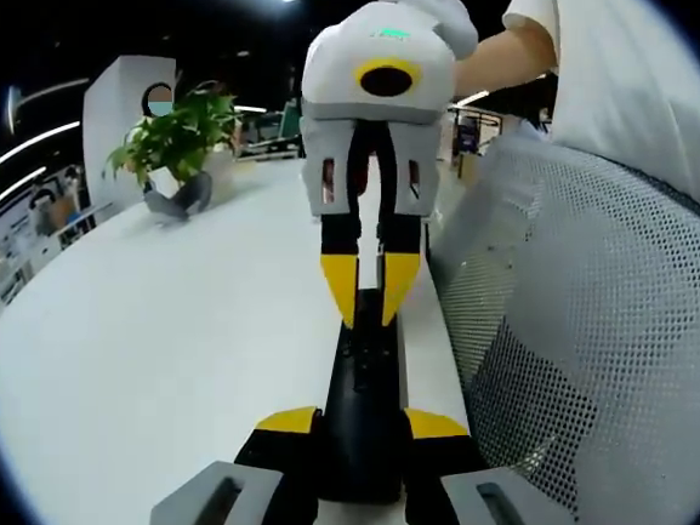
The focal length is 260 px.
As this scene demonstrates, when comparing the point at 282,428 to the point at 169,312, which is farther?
the point at 169,312

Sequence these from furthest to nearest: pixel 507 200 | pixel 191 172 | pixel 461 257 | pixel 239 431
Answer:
1. pixel 191 172
2. pixel 461 257
3. pixel 507 200
4. pixel 239 431

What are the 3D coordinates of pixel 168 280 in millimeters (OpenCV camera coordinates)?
(-218, 17, 250)

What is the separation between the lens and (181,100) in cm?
44.1

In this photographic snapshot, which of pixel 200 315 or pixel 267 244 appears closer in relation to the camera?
pixel 200 315

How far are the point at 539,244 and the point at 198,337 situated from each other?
0.864 feet

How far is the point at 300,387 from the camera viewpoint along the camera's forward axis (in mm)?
137

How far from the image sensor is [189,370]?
14.2cm

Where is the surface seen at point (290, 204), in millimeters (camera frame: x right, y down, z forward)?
(-117, -115, 487)

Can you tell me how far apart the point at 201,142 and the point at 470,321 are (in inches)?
23.79

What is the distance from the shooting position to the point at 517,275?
152 mm

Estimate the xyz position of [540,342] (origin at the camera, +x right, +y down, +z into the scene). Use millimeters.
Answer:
(111, 45, 114)

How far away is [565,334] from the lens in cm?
10.0

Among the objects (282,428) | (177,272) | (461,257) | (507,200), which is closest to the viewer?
(282,428)

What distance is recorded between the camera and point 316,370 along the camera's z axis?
0.149m

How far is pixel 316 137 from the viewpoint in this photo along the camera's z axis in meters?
0.139

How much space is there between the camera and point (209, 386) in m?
0.133

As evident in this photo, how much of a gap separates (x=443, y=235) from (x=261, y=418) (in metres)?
0.240

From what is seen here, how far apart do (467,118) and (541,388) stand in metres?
5.576

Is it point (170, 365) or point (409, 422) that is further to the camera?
point (170, 365)

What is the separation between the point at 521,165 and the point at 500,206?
45 millimetres

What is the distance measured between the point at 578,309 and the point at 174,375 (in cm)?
26.0

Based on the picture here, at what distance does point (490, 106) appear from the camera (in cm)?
390.2
